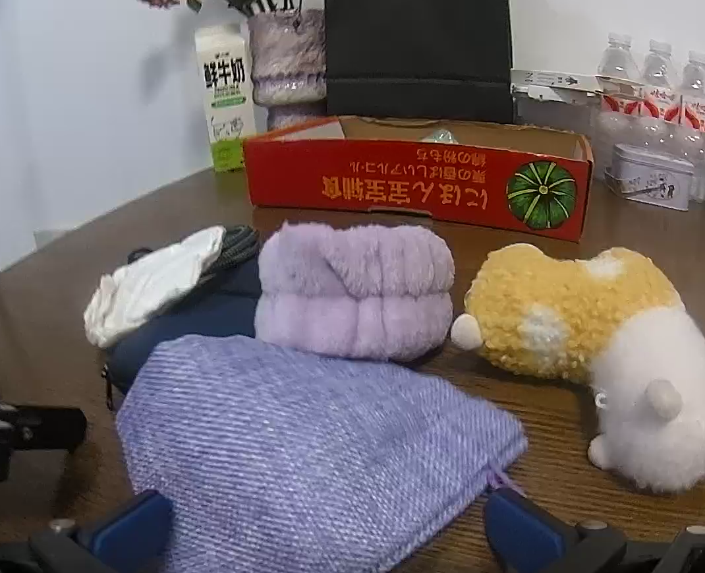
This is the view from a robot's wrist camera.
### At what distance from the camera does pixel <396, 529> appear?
12.2 cm

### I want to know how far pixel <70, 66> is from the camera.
92.8 cm

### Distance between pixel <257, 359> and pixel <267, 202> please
36.0 cm

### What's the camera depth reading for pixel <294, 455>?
13.0 cm

